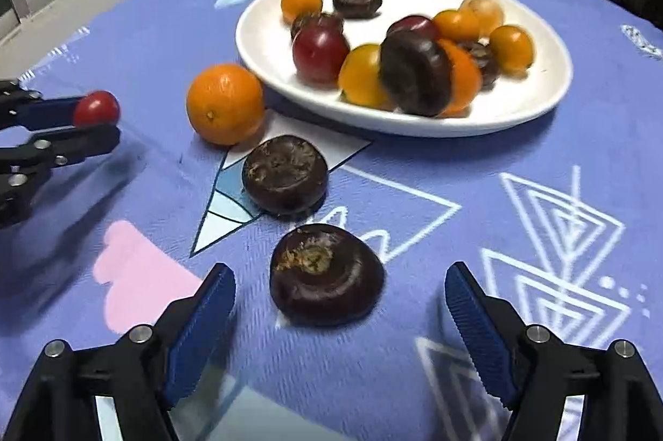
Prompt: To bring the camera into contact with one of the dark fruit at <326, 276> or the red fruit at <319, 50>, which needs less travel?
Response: The dark fruit

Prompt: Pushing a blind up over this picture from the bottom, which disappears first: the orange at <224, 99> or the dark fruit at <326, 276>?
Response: The dark fruit

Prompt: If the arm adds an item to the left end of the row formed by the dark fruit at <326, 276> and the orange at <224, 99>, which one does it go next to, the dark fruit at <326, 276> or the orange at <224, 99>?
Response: The orange

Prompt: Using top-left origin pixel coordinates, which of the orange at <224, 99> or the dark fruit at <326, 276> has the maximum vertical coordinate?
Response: The dark fruit

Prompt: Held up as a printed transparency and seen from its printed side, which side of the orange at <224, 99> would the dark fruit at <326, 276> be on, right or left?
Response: Right

